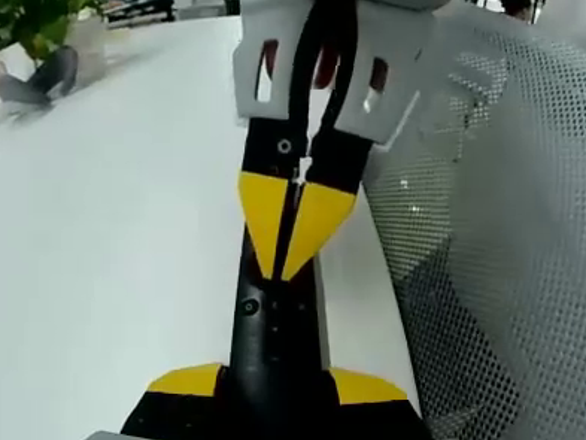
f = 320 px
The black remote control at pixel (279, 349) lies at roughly 12 centimetres from the camera.
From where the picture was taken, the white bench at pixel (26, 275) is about 15 centimetres away.
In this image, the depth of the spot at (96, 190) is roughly 22 centimetres.
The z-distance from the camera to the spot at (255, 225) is 13 centimetres.
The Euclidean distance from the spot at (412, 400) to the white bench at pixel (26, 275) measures 24 centimetres.
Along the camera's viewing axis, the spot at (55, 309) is 14 centimetres out.
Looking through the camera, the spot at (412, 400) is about 12 centimetres away.
